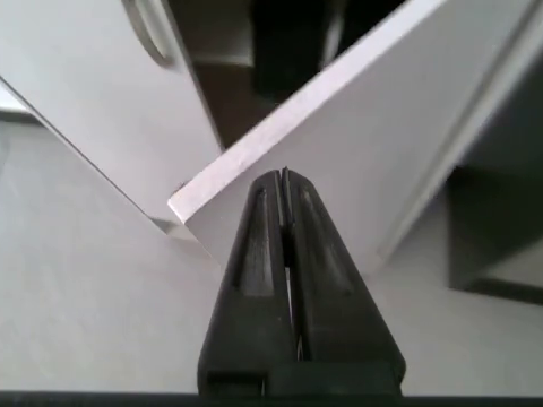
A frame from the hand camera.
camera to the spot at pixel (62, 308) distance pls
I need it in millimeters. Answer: Estimated at 1019 millimetres.
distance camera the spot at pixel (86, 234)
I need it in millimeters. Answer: It's roughly 1090 millimetres from the lens.
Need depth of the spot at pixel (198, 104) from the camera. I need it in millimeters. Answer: Approximately 435 millimetres.
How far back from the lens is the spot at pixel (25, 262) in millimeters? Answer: Roughly 1075 millimetres.
